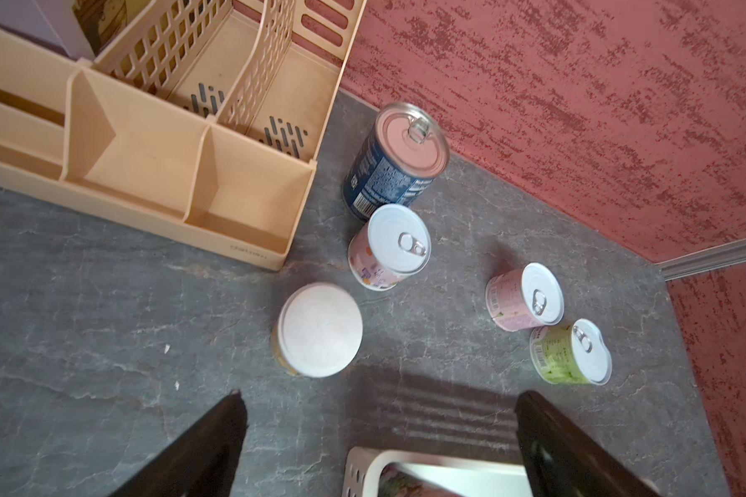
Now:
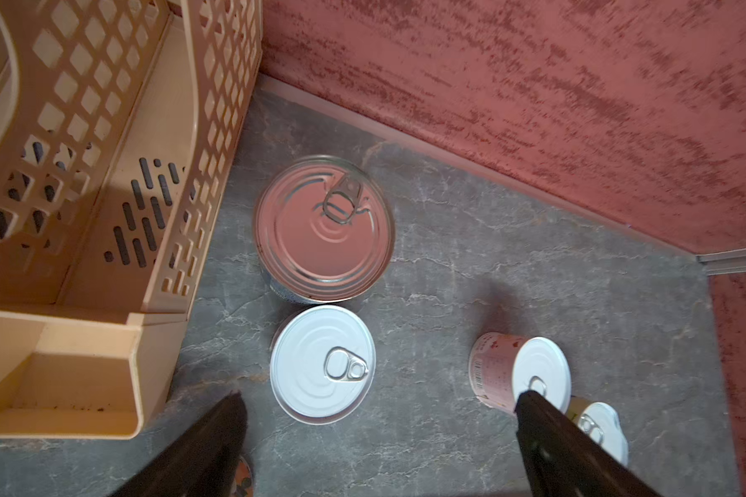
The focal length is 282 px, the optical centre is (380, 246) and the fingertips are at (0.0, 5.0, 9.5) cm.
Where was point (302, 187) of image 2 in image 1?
[397, 118]
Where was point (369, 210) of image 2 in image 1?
[433, 140]
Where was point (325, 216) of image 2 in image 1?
[409, 136]
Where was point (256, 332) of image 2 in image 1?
[338, 237]
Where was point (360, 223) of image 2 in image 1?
[428, 146]
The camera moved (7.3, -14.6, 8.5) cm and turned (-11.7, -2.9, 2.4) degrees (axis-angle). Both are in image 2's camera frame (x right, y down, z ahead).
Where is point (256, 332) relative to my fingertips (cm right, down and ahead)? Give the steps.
Match in image 1: (338, 237)
Lens distortion: small
Corrected for the turn = (338, 237) rotated by (11.7, 2.9, -2.4) degrees = (350, 180)
Parallax in y = 180 − 332 = -152 px
Pixels from centre = 180 − 246 = -66 px
Depth = (focal length × move down − pixels from centre × move ahead) / parallax = (282 × (-14.6) − (-66) × 8.5) / (-152) = (-4117.2 − (-561)) / (-152) = -3556.2 / (-152) = 23.4 cm
Right of the camera ≈ -10.3 cm
Down from the camera ≈ 6.7 cm
Offset = (right, down, depth) − fingertips = (-10.3, 6.7, 23.4) − (0.0, 5.0, 9.5) = (-10.3, 1.7, 13.9) cm
Between the fingers? no
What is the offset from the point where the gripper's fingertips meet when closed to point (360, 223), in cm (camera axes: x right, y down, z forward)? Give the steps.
Match in image 1: (428, 146)
Lens distortion: small
Corrected for the turn = (428, 146) rotated by (11.7, 2.9, -2.4) degrees = (443, 71)
Parallax in y = 71 − 223 = -152 px
Pixels from centre = 71 − 246 = -175 px
Depth = (focal length × move down − pixels from centre × move ahead) / parallax = (282 × (-14.6) − (-175) × 8.5) / (-152) = (-4117.2 − (-1487.5)) / (-152) = -2629.7 / (-152) = 17.3 cm
Right of the camera = (x − centre x) × depth / focal length = (360 − 380) × 17.3 / 282 = -1.2 cm
Down from the camera = (y − centre y) × depth / focal length = (223 − 246) × 17.3 / 282 = -1.4 cm
Offset = (right, down, depth) − fingertips = (-1.2, -1.4, 17.3) − (0.0, 5.0, 9.5) = (-1.2, -6.4, 7.8) cm
Between the fingers? no
